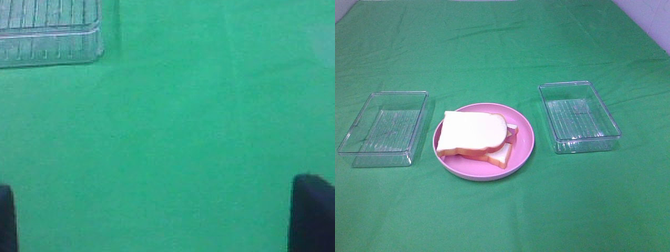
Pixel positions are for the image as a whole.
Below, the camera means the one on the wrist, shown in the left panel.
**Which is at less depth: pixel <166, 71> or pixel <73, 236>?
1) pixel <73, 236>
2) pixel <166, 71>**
1

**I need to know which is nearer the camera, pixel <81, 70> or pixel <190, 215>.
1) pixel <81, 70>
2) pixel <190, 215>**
2

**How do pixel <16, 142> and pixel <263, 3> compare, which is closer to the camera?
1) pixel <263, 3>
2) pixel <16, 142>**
2

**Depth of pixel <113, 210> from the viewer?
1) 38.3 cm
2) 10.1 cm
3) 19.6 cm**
1

